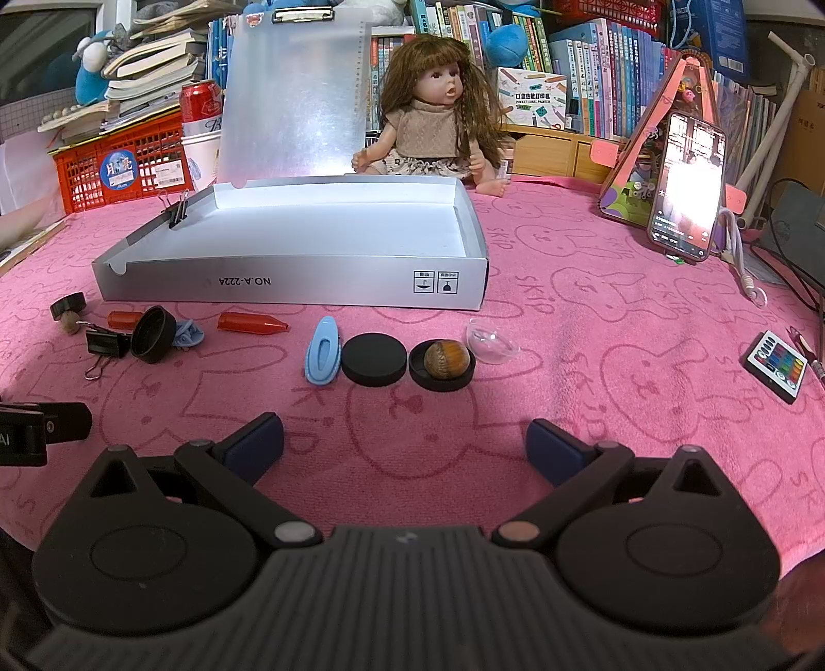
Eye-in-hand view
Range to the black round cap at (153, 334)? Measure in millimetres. Roughly 193 mm.
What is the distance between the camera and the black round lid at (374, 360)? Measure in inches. The black round lid at (374, 360) sits about 7.5 in away.
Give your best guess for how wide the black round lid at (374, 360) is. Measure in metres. About 0.033 m.
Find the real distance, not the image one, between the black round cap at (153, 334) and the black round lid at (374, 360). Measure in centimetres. Close to 13.5 cm.
